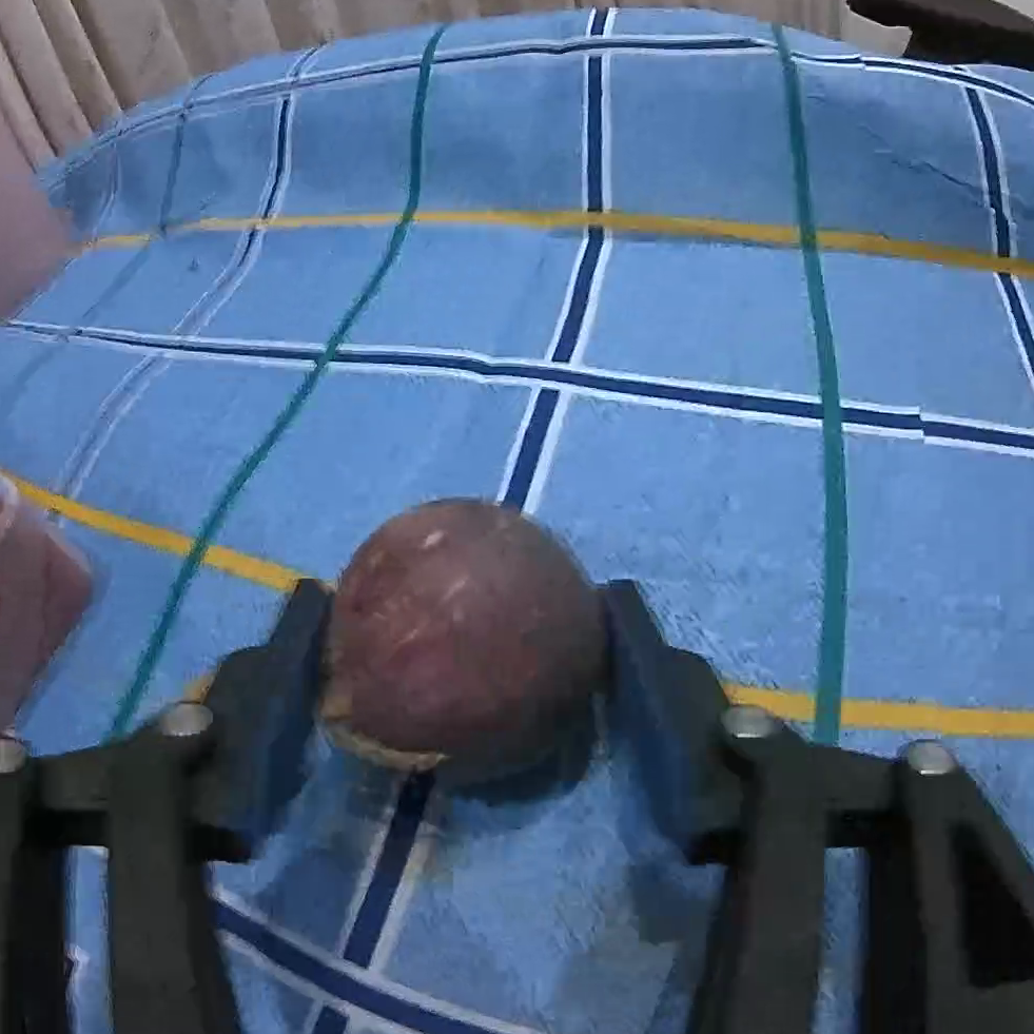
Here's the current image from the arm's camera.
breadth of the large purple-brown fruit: 45 mm
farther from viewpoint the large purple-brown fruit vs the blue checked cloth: The blue checked cloth
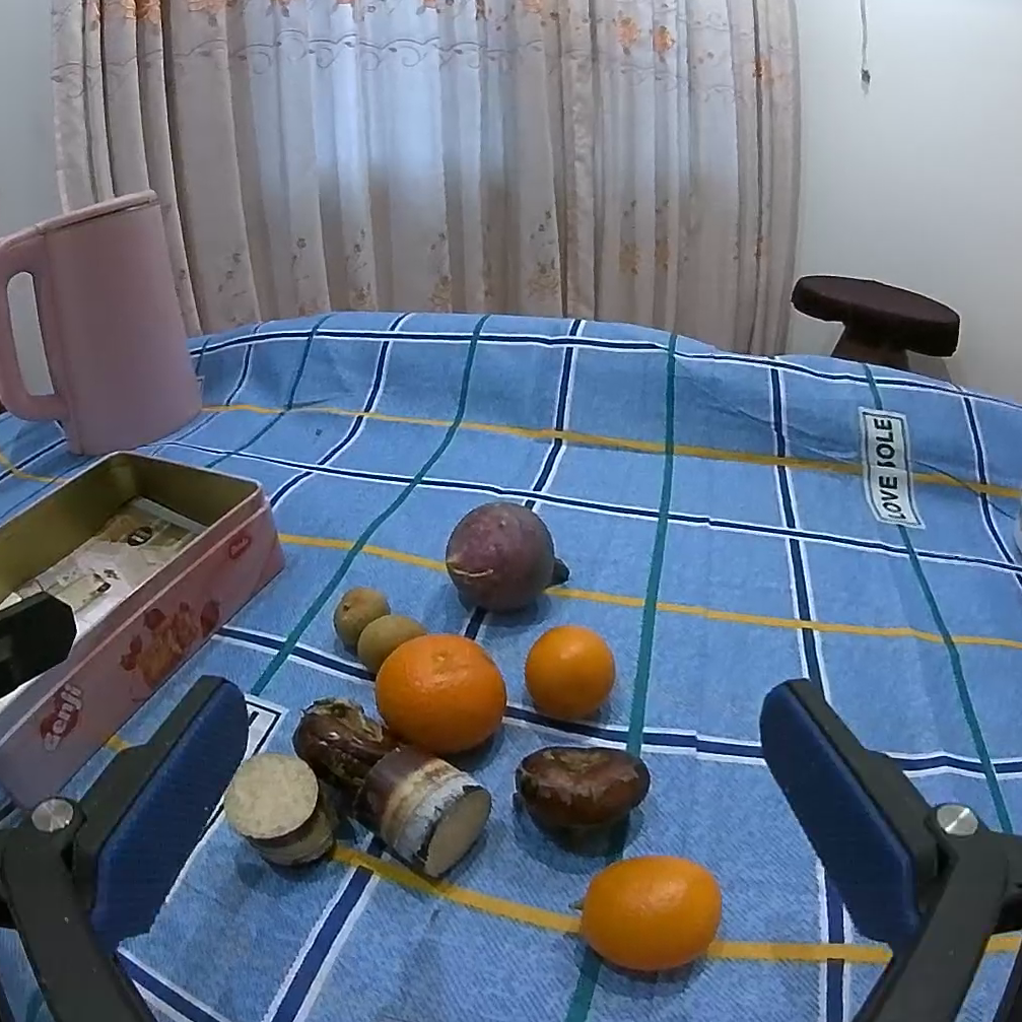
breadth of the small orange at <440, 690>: 45 mm
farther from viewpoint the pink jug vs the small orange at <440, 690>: The pink jug
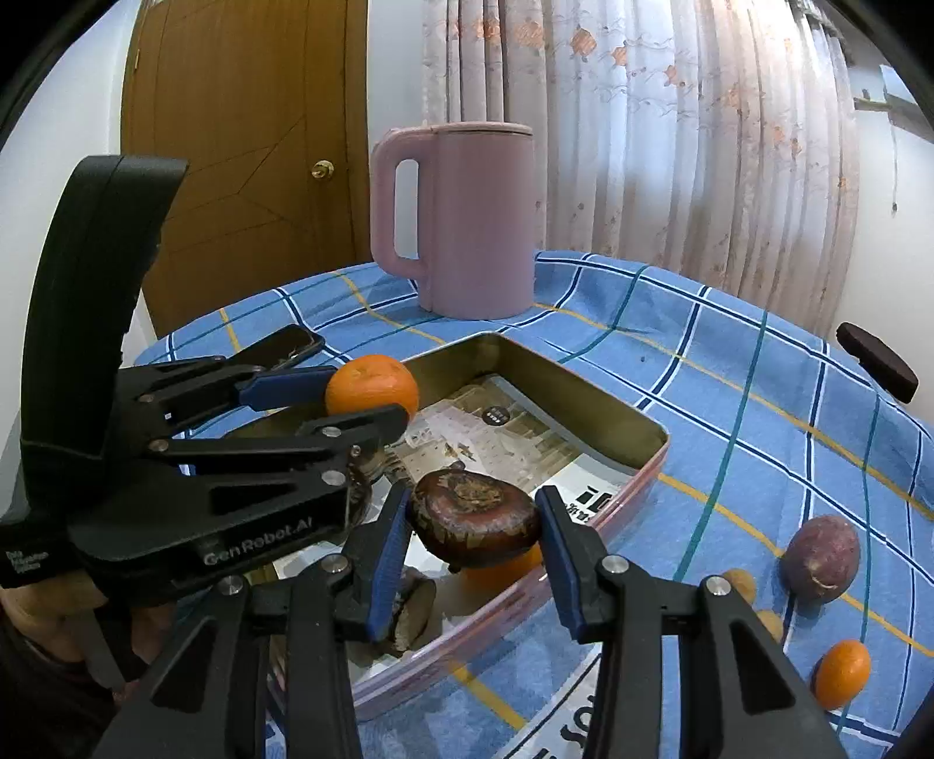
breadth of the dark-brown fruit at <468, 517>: 41 mm
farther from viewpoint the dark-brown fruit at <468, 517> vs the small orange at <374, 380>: The small orange
